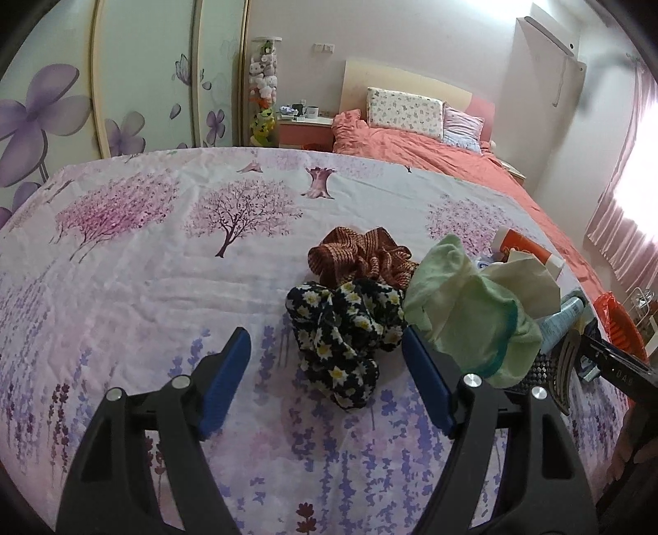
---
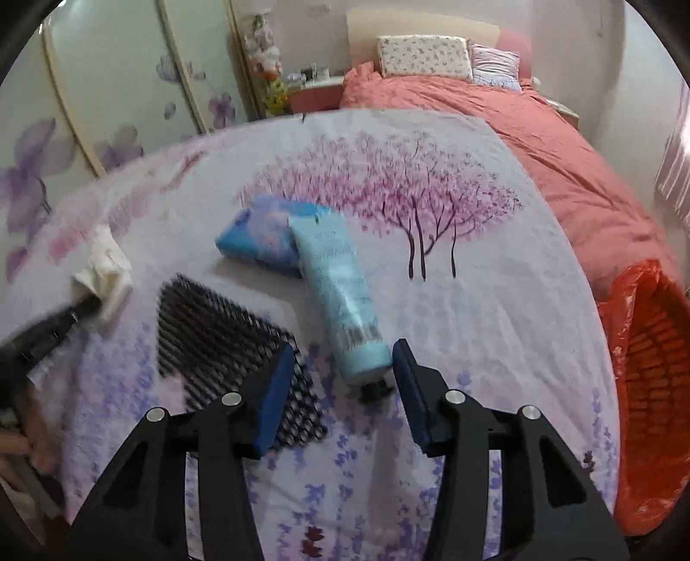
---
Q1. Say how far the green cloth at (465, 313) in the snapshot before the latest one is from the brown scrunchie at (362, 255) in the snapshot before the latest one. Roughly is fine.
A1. 3 in.

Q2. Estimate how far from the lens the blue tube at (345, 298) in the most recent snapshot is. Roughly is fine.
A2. 5 in.

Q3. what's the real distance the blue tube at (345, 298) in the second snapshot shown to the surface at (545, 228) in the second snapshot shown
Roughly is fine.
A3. 7 in.

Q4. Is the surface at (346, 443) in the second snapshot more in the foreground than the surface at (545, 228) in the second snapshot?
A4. Yes.

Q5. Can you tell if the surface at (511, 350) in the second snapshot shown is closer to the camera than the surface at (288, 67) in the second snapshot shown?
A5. Yes.

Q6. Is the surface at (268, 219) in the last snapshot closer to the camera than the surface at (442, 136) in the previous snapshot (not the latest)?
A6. Yes.

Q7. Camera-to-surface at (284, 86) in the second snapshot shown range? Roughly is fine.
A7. 63 in.

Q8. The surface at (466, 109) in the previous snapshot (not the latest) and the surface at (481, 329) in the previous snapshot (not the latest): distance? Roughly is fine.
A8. 97 in.

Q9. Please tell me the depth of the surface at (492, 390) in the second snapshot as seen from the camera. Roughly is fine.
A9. 4 in.

